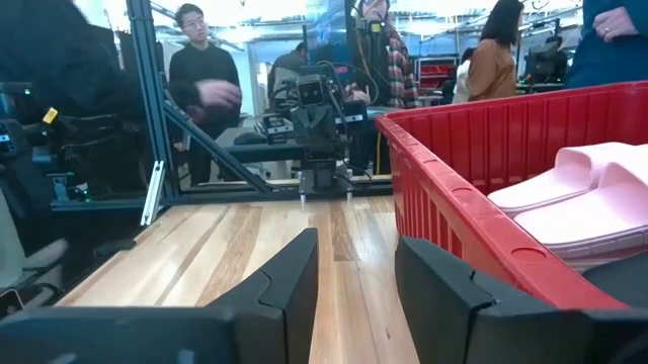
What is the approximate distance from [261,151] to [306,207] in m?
0.452

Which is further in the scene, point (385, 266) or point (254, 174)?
point (254, 174)

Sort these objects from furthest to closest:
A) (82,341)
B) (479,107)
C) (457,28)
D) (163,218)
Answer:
1. (457,28)
2. (163,218)
3. (479,107)
4. (82,341)

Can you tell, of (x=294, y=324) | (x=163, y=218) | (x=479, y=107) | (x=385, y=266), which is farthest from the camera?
(x=163, y=218)

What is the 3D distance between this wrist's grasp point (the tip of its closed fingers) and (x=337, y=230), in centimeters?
49.9

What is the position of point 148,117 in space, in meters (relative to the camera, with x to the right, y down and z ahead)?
(-0.381, -0.143, 0.704)

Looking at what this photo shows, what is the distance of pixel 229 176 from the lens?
2.871 ft

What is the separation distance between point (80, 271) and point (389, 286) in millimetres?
491

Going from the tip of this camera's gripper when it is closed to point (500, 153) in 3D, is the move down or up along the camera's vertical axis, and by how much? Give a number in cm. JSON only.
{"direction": "up", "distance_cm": 7.2}

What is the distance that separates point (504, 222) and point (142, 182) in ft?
3.019

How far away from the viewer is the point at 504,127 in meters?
0.556

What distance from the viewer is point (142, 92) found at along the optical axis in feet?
2.264

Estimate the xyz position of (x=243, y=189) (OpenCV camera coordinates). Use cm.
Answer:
(-20.0, 1.5, 80.7)

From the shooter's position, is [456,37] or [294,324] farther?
[456,37]

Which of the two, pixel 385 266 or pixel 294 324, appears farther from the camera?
pixel 385 266

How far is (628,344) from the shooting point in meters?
0.036

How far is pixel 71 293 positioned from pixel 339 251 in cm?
37.9

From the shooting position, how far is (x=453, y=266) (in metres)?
0.076

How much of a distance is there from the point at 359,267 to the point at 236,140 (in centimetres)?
80.7

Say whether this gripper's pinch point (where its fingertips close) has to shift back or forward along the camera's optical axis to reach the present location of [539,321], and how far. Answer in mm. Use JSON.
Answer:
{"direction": "back", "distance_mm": 66}

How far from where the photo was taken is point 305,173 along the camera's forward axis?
83.2 cm

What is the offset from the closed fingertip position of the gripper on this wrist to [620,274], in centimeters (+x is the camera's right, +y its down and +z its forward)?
(26.4, 6.6, 19.2)

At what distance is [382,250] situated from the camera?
51.9 centimetres

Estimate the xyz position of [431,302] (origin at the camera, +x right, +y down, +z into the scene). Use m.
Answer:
(0.025, 0.028, 0.076)

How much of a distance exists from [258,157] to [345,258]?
696 millimetres

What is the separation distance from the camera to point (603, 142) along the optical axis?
0.550 metres

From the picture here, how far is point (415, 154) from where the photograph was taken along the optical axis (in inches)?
10.43
